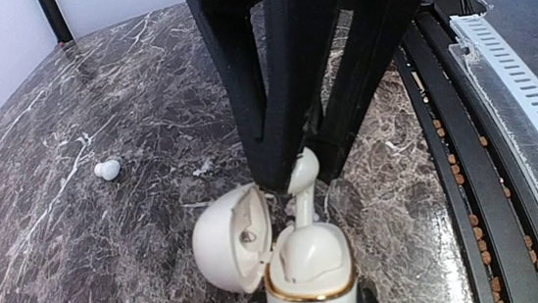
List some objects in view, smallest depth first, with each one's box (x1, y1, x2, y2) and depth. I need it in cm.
1. small white plastic piece: [288, 148, 319, 228]; 9.9 cm
2. small white plastic piece: [94, 160, 121, 181]; 26.0 cm

